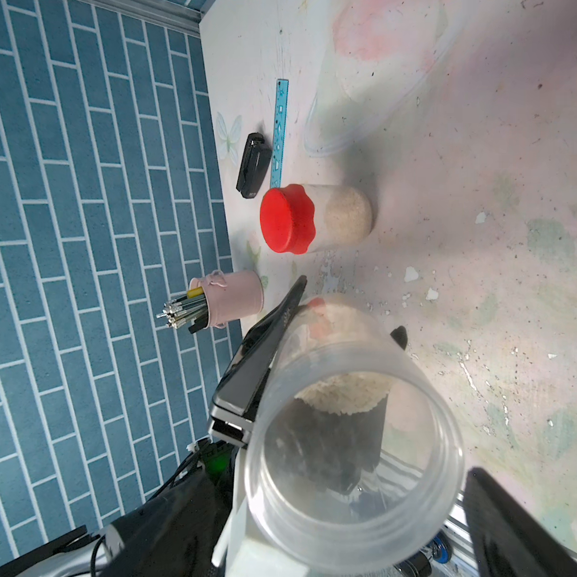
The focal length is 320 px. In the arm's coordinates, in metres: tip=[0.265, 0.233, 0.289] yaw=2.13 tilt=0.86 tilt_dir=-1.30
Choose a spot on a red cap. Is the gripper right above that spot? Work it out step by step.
Red cap: pixel (288, 229)
Where the gripper would land: (576, 306)
Gap right in the picture ≈ -0.231 m
Gap up in the picture ≈ 0.056 m
Picture right, in the arm's axes = (cos(yaw), sin(yaw)) = (cos(2.13), sin(2.13)) = (-0.531, 0.848)
Picture up, in the arm's axes = (-sin(yaw), cos(yaw)) = (-0.848, -0.531)
Move = gap right × picture right + gap up × picture up = -0.231 × (-0.531, 0.848) + 0.056 × (-0.848, -0.531) = (0.075, -0.226) m
New position = tip + move = (0.265, 0.233) + (0.075, -0.226) = (0.340, 0.007) m
Distance to move = √(0.075² + (-0.226)²) = 0.238 m
Lined up (within 0.02 m)? 0.238 ≥ 0.02, so no
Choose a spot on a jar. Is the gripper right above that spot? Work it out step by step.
Jar: pixel (314, 217)
Where the gripper would land: (576, 306)
Gap right in the picture ≈ -0.221 m
Gap up in the picture ≈ 0.067 m
Picture right, in the arm's axes = (cos(yaw), sin(yaw)) = (cos(2.13), sin(2.13)) = (-0.531, 0.848)
Picture up, in the arm's axes = (-sin(yaw), cos(yaw)) = (-0.848, -0.531)
Move = gap right × picture right + gap up × picture up = -0.221 × (-0.531, 0.848) + 0.067 × (-0.848, -0.531) = (0.061, -0.223) m
New position = tip + move = (0.265, 0.233) + (0.061, -0.223) = (0.326, 0.010) m
Distance to move = √(0.061² + (-0.223)²) = 0.231 m
Lined up (within 0.02 m)? 0.231 ≥ 0.02, so no
